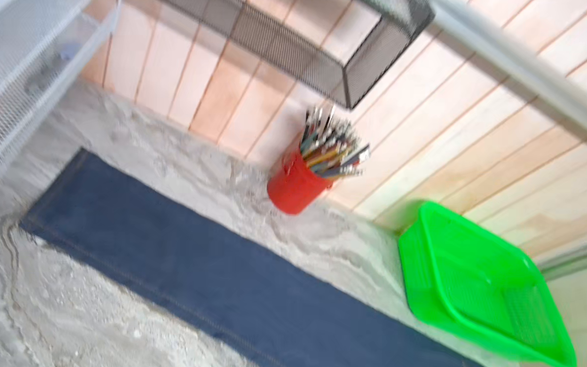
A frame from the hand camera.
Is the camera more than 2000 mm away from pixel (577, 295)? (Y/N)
N
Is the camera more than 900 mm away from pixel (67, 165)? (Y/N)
N
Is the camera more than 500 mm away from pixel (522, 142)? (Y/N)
Y
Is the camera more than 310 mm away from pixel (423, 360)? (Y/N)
Y
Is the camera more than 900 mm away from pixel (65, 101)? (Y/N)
N
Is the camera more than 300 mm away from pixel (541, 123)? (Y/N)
Y
